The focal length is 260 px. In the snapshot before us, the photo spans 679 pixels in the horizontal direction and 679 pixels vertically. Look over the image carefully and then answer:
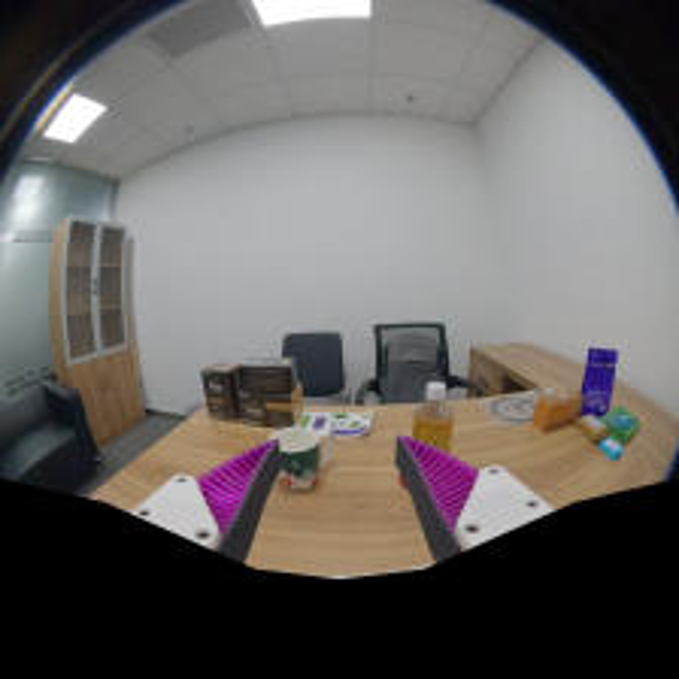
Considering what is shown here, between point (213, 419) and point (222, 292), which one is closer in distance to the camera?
point (213, 419)

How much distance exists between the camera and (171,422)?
1.97m

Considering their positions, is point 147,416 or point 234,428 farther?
point 147,416

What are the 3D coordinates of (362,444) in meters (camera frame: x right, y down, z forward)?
(0.047, 0.239, 0.563)

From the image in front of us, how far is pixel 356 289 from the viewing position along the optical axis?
5.794 ft

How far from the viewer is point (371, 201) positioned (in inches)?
65.45

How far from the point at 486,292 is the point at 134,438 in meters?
3.05

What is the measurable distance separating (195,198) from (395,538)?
2336 mm

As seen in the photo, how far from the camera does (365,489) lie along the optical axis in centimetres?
40.6

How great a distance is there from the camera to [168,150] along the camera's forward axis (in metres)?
1.49

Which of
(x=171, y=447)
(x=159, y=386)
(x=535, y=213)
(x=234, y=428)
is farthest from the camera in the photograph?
(x=159, y=386)

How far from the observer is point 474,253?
169.2 centimetres

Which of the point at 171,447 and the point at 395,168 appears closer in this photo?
the point at 171,447

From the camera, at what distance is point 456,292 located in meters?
1.75

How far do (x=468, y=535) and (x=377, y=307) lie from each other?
1760 millimetres

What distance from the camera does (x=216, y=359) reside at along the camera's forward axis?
6.163 feet

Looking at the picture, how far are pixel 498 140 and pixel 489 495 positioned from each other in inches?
86.28

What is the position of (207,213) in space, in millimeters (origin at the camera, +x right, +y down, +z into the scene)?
(-1033, -962, 1695)

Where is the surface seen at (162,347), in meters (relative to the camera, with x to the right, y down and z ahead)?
(-1.527, 0.077, 1.884)

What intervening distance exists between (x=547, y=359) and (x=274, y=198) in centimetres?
199.7

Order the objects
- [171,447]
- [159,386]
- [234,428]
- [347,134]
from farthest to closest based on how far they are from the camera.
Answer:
[159,386] > [347,134] > [234,428] > [171,447]

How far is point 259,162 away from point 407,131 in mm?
1182

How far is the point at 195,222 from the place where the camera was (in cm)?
170.8
